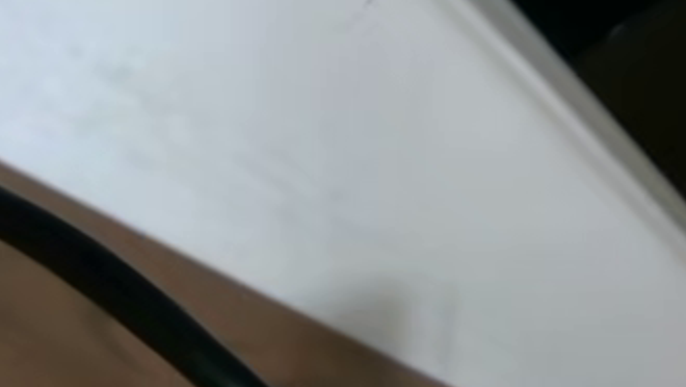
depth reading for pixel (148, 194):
23.9 in.
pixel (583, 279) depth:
28.5 in.
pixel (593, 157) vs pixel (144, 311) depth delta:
20.0 in.
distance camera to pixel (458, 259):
27.1 in.
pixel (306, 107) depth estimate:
21.0 in.
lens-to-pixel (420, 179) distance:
23.5 in.
